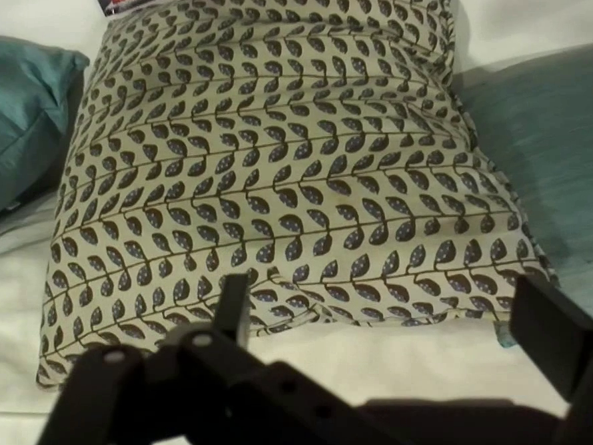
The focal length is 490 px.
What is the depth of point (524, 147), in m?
0.48
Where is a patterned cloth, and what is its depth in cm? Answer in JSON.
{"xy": [275, 161], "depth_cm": 38.8}
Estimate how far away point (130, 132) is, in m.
0.42
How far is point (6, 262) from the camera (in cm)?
53.9
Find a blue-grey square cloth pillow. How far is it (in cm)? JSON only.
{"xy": [592, 114], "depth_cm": 47.4}
